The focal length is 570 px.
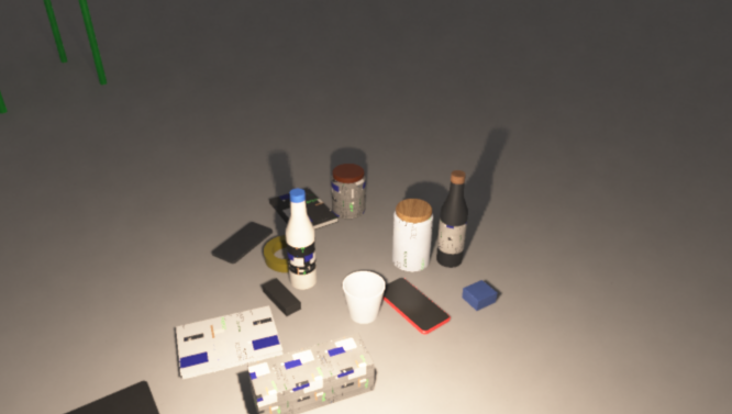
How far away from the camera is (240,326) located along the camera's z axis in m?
1.138

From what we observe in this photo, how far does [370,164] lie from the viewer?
67.54 inches

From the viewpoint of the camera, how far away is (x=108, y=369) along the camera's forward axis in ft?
3.473

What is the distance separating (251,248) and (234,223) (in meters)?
0.129

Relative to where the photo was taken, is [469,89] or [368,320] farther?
[469,89]

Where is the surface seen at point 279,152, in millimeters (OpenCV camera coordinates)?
(-270, -172, 1777)

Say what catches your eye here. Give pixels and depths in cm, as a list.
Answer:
- block (281, 297): 119.6 cm
- book (226, 342): 110.4 cm
- phone (414, 305): 119.8 cm
- cup (363, 289): 119.6 cm

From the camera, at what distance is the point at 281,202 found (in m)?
1.513

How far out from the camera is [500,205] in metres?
1.530

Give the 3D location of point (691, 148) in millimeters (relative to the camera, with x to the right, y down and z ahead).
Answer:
(1010, -181, 1806)

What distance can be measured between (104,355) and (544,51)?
2220 millimetres

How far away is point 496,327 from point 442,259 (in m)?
0.213

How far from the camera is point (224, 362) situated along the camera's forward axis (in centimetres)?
106.1

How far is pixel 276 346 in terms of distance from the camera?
1.096 m

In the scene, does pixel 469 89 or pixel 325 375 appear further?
pixel 469 89

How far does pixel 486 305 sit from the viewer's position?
1.206m

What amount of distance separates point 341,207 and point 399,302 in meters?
0.343
